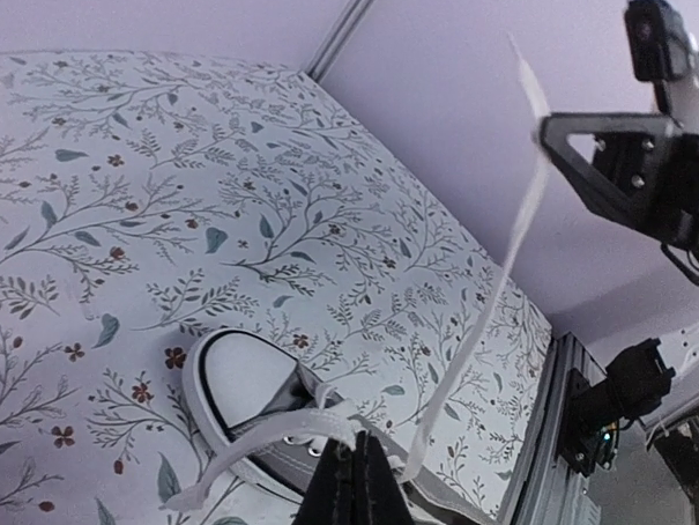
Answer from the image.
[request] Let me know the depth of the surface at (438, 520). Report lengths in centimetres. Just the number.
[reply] 20.0
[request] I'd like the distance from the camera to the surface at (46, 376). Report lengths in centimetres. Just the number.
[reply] 17.8
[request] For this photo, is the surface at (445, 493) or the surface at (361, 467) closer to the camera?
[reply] surface at (361, 467)
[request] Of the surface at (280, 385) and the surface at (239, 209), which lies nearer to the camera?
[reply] surface at (280, 385)
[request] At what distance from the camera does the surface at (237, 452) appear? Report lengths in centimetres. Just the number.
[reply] 19.6
